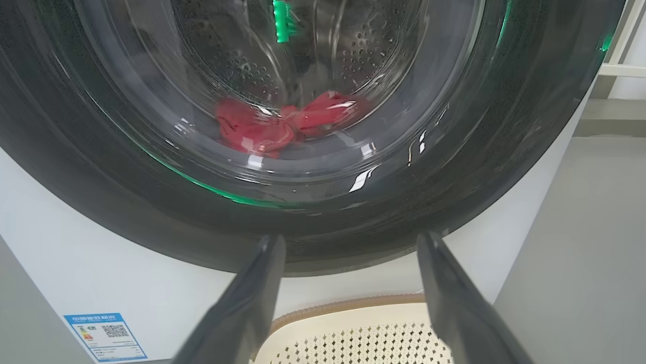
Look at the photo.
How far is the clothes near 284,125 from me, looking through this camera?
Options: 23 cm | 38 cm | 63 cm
38 cm
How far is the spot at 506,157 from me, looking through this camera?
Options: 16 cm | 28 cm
28 cm
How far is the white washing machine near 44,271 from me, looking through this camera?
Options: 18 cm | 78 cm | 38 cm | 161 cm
38 cm
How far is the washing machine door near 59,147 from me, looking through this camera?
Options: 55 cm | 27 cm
27 cm
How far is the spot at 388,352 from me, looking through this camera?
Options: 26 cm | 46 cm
46 cm
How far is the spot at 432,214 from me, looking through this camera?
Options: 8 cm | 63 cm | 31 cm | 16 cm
31 cm
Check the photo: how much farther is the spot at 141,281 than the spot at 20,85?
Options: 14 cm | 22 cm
14 cm
